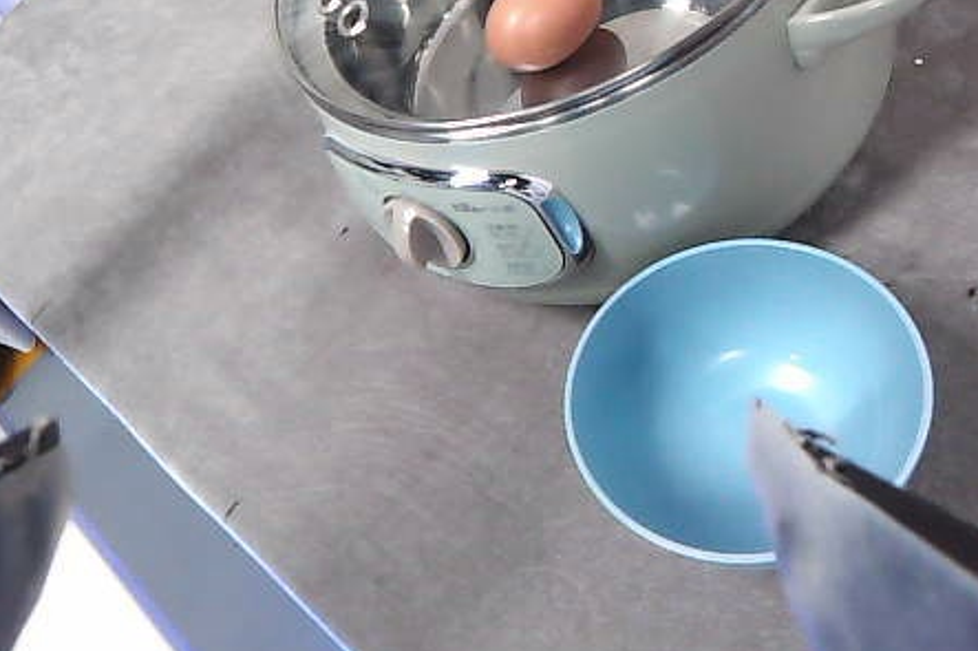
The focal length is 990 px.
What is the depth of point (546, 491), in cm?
40.8
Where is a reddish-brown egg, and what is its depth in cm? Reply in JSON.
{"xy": [546, 14], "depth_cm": 44.2}
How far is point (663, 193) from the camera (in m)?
0.36
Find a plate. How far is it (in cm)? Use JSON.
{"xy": [747, 391], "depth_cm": 38.4}
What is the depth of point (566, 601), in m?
0.38
